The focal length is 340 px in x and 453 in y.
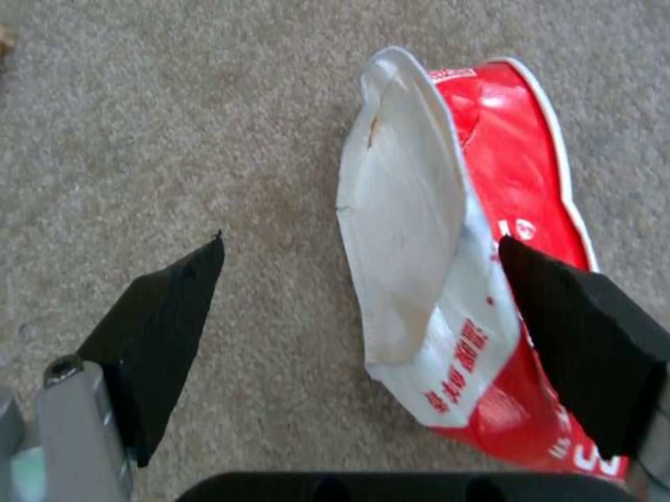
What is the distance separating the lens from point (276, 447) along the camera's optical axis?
0.151m

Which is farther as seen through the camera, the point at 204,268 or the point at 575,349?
the point at 204,268

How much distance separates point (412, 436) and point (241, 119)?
6.42 inches

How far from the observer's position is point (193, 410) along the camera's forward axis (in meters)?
0.157

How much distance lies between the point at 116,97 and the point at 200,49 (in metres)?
0.058

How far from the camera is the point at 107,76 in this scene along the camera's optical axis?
0.221 m

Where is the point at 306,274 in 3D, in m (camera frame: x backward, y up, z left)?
(-0.175, -0.009, 0.015)

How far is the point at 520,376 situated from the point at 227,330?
0.419 ft

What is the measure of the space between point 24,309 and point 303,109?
170 millimetres

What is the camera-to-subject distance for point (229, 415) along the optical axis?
15.6cm

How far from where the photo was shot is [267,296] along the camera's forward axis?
0.172 m

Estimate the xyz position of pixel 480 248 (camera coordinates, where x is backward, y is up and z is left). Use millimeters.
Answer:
(-98, 0, -42)

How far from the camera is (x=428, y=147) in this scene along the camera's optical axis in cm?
12.2

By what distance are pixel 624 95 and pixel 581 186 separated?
0.061 metres

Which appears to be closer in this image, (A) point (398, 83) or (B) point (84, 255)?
(A) point (398, 83)

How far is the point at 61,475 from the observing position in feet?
0.182

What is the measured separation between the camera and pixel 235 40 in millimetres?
227

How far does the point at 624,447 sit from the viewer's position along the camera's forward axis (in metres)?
0.074

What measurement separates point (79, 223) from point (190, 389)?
10.1 centimetres

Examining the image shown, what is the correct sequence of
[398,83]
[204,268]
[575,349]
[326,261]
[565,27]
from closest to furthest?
[575,349]
[204,268]
[398,83]
[326,261]
[565,27]

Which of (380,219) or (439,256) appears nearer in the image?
(439,256)

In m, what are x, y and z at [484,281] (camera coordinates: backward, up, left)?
(-0.099, -0.007, -0.044)

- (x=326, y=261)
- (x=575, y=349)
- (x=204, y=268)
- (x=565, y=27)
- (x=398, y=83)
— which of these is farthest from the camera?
(x=565, y=27)
